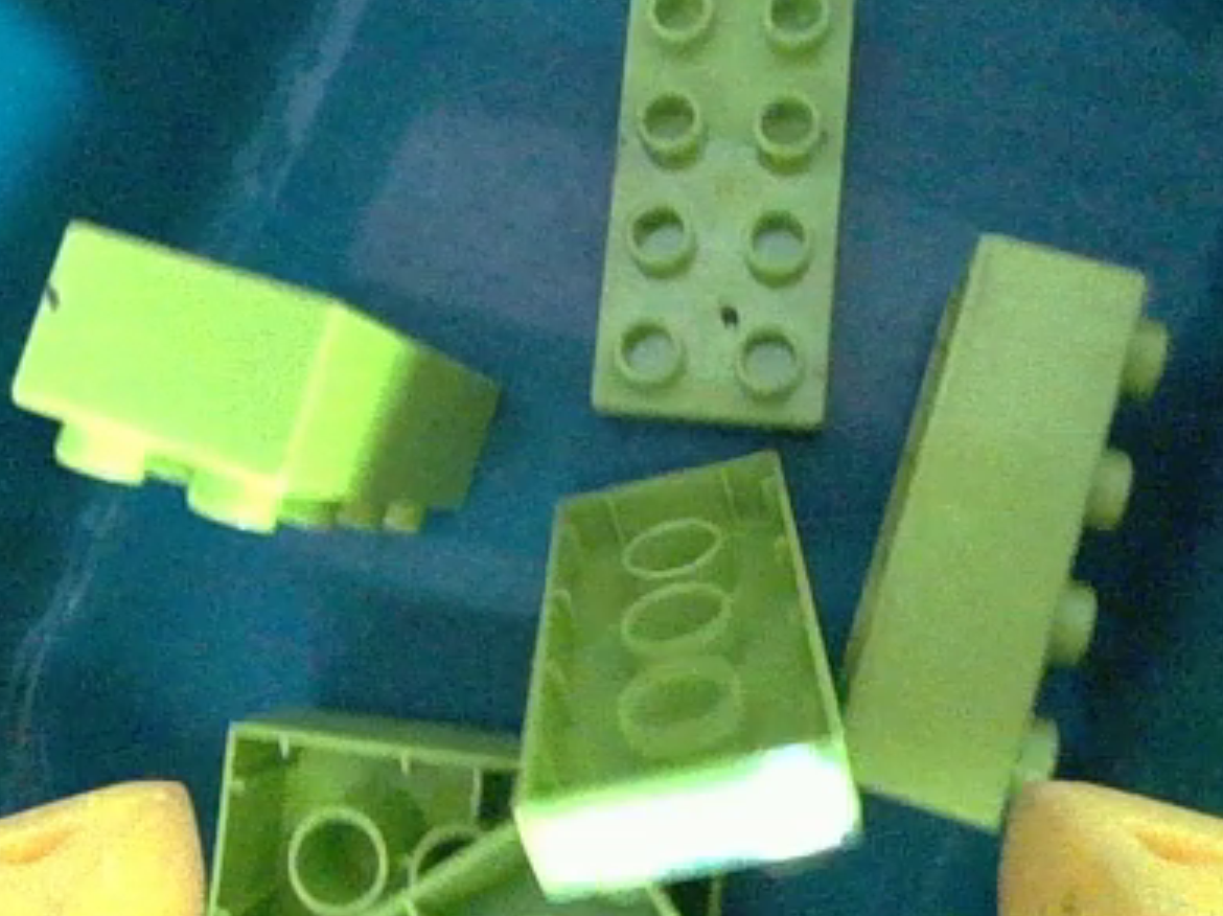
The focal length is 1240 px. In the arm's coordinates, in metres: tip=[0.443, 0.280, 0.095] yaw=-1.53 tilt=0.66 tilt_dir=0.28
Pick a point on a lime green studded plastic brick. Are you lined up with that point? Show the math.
Lime green studded plastic brick: pixel (732, 133)
Spot straight below the gripper: (643, 806)
Error right in the image ≈ 0.006 m
Error up in the image ≈ 0.082 m
Image right, in the arm's axes = (cos(yaw), sin(yaw)) = (cos(-1.53), sin(-1.53)) = (0.041, -0.999)
Image up, in the arm's axes = (-sin(yaw), cos(yaw)) = (0.999, 0.041)
Move = error right · image right + error up · image up = 0.006 · (0.041, -0.999) + 0.082 · (0.999, 0.041) = (0.082, -0.003) m
Target = tip + move = (0.443, 0.280) + (0.082, -0.003) = (0.525, 0.277) m
Distance to move = √(0.082² + (-0.003)²) = 0.082 m
Lined up (within 0.02 m)? 0.082 ≥ 0.02, so no
